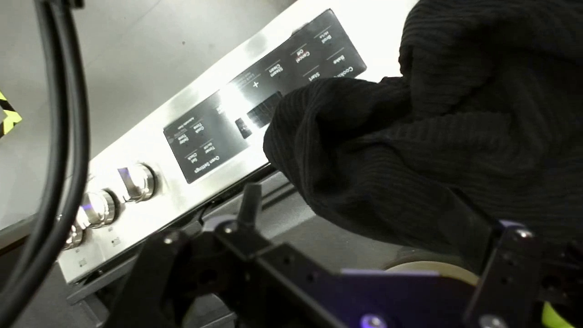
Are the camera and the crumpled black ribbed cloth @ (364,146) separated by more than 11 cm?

yes

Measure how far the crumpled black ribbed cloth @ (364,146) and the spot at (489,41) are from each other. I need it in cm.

about 11.5 cm

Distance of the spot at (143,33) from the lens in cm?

about 129.0 cm

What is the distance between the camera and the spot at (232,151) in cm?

about 38.7 cm

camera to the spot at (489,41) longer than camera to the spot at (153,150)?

no

